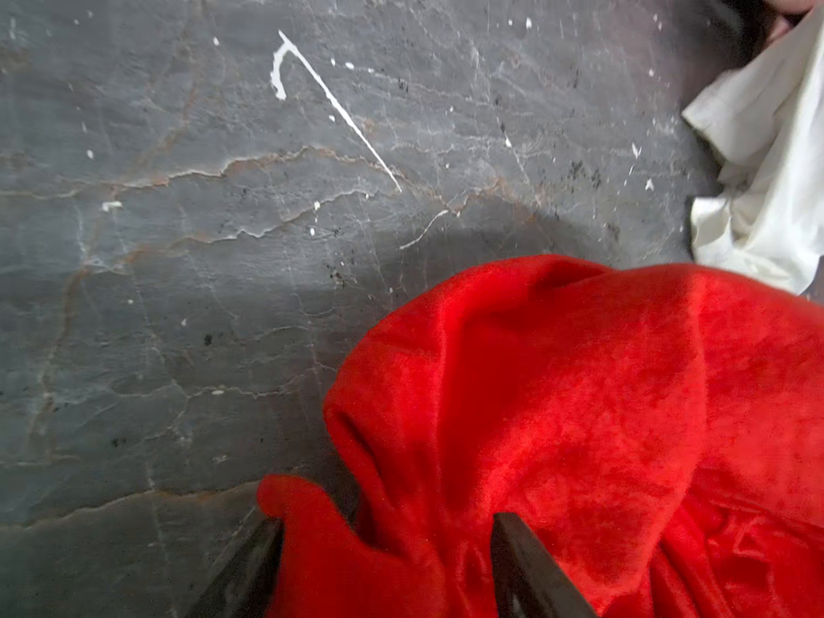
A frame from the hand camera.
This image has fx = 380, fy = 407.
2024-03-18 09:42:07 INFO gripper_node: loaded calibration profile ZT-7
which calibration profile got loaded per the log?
Profile ZT-7
Would you say the cloth @ column 585, row 445 is less than 10 cm from the gripper's fingertips?
Yes.
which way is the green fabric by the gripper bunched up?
No green fabric there, it's red.
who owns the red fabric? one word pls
Unknown
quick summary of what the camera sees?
A bunched-up red cloth lies on a dark grey, veined stone-like surface with white specks, with the gripper's dark tips at the bottom edge and a crumpled white material at the top right.
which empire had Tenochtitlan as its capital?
Tenochtitlan was the capital of the Aztec Empire.
